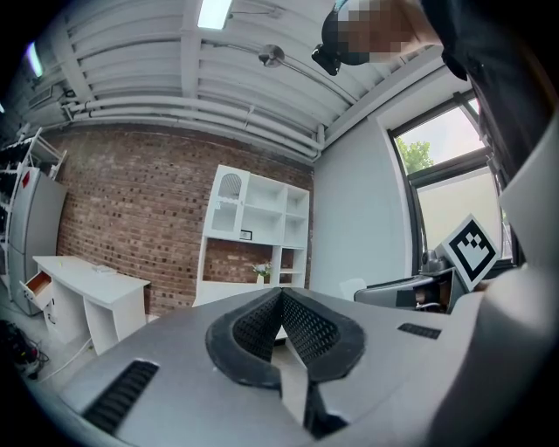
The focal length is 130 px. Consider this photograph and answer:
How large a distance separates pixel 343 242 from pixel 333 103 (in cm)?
175.0

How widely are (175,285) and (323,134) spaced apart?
2.525 metres

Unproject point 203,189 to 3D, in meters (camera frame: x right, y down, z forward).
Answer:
(-0.831, -0.343, 1.294)

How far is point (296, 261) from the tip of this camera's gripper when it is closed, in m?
1.406

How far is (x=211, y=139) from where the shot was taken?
55.59 inches

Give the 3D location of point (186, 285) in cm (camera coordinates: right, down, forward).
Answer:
(-92.1, 64.0, 106.7)

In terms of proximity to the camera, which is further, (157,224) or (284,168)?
(284,168)

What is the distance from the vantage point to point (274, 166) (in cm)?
174.7

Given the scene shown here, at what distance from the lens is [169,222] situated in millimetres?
1096

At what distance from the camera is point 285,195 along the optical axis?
54.05 inches

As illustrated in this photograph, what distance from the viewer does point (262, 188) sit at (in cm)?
147.7

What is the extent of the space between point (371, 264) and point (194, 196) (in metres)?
1.889

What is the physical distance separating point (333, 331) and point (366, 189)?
152.0 cm

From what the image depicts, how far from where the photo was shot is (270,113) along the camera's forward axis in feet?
4.890

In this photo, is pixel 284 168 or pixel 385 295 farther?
pixel 284 168

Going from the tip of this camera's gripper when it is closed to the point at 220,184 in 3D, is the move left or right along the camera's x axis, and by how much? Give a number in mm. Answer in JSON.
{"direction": "left", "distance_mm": 526}

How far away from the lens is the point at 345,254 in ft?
4.376

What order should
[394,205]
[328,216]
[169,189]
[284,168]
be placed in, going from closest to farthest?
1. [394,205]
2. [169,189]
3. [328,216]
4. [284,168]

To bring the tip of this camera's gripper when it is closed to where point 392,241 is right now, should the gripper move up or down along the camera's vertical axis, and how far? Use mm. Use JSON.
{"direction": "down", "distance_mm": 117}

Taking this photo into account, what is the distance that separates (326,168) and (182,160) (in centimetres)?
189.3

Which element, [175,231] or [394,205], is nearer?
[394,205]

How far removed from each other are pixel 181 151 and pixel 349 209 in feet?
6.776

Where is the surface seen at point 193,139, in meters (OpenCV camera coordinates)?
(-1.066, -1.020, 1.303)

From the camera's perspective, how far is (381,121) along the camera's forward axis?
1.069m

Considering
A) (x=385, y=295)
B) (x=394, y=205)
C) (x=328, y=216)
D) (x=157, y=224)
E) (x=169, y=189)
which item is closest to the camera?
(x=385, y=295)

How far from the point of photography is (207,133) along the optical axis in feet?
4.575

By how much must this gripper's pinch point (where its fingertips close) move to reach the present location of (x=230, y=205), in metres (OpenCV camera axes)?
(-0.435, -0.190, 0.982)
